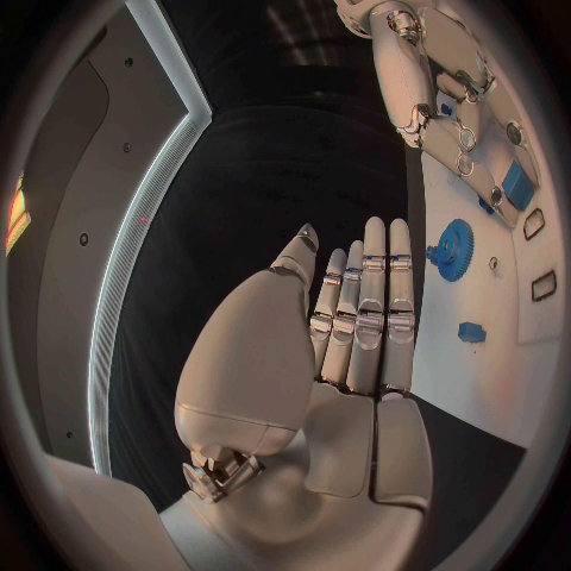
Check the photo: how much farther is the spot at pixel (221, 135) than the spot at pixel (221, 182)?
134 mm.

What's the camera depth reading for the spot at pixel (420, 225)?
Somewhere near 217 mm.

Give me the range from the camera to the spot at pixel (177, 208).
Approximately 824 mm.

Tell me the distance between the camera and the spot at pixel (181, 233).
That's 764 mm.

Depth of the spot at pixel (331, 174) from the viewer?
Its depth is about 644 mm.

So how far away from us is the spot at pixel (231, 143) in this picture?
Its depth is about 853 mm.

Report the point-to-point distance between the spot at pixel (181, 233) and the spot at pixel (331, 174).
I'd say 815 mm.

dist the spot at pixel (221, 182) to the spot at pixel (177, 208)?
Approximately 334 mm.

